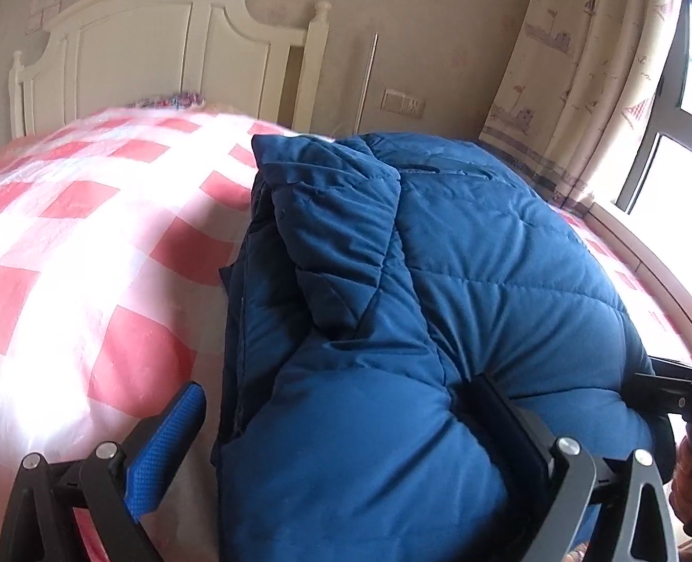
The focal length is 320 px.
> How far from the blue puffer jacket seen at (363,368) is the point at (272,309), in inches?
1.8 in.
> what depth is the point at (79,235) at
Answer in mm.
155 mm.
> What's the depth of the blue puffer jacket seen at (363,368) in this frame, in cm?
9.1 cm.
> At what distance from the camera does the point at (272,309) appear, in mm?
118 mm.
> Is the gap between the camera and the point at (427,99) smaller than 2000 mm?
Yep.
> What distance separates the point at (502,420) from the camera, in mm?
82 mm.
